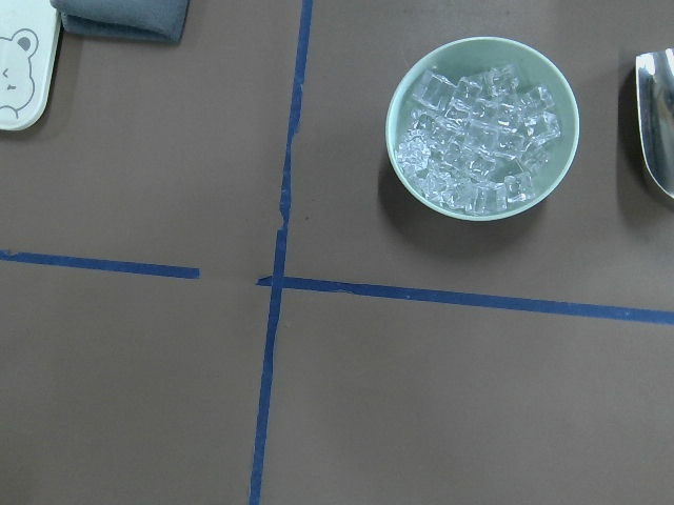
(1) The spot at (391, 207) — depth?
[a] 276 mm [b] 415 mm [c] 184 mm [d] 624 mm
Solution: b
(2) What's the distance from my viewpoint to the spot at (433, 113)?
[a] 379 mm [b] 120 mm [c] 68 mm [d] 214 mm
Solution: a
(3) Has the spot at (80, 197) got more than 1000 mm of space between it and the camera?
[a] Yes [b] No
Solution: b
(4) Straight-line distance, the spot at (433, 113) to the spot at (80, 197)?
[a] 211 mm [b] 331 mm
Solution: b
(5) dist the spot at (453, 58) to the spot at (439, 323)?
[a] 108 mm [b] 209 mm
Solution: b
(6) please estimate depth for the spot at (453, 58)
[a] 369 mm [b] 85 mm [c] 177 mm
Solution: a
